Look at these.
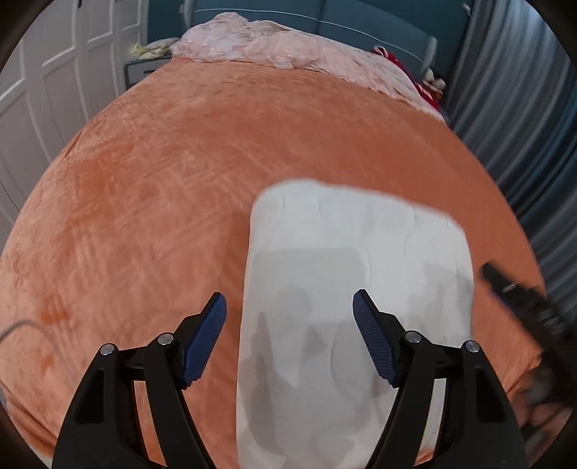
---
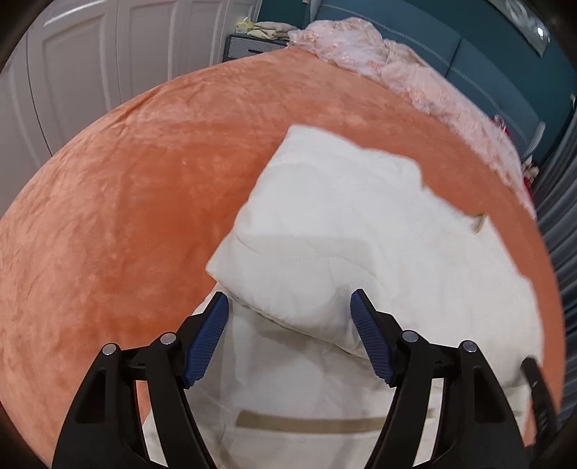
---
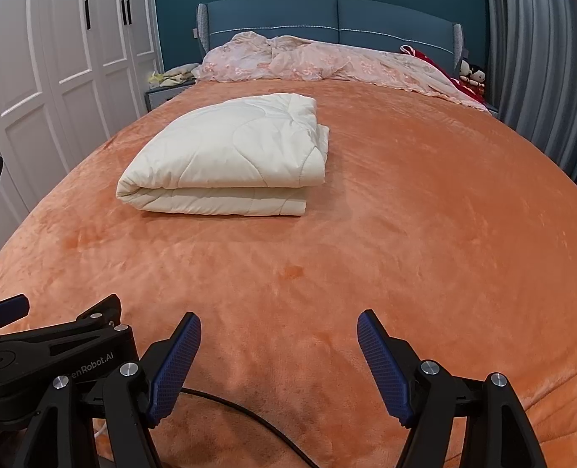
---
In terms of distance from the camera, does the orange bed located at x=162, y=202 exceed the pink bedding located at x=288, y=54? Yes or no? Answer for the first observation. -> no
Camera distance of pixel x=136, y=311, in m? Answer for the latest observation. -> roughly 0.215 m
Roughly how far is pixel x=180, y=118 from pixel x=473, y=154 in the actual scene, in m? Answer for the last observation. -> roughly 0.663 m
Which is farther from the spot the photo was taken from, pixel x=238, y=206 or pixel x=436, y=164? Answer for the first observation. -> pixel x=436, y=164
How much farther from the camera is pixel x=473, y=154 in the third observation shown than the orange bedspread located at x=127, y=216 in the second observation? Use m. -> 0.360 m
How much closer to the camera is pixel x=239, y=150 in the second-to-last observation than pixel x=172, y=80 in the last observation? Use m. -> 1.280 m
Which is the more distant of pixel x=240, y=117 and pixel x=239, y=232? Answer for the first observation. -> pixel x=240, y=117
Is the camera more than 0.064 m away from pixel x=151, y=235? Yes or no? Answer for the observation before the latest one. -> yes
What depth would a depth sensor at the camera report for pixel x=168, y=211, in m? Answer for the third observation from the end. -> roughly 0.308 m
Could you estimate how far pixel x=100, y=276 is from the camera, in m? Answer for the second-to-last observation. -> roughly 0.126 m
